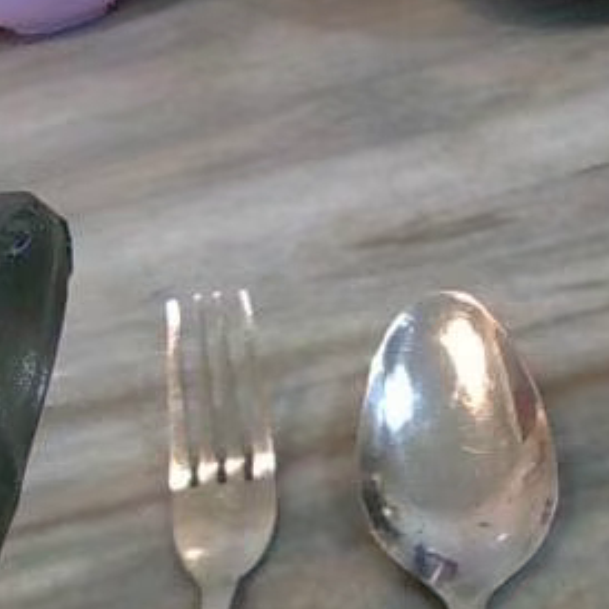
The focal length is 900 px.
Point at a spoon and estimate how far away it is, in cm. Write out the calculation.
Location: (461, 463)
Opposite edges: (369, 532), (552, 523)
Size in pixels = sqrt((552 - 369)^2 + (532 - 523)^2) = 183 px
True size: about 3.5 cm
Depth = focal length * true size / size in pixels = 900 * 3.5 / 183 = 17.2 cm
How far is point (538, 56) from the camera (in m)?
0.361
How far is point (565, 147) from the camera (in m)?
0.300
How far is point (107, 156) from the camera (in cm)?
35.6
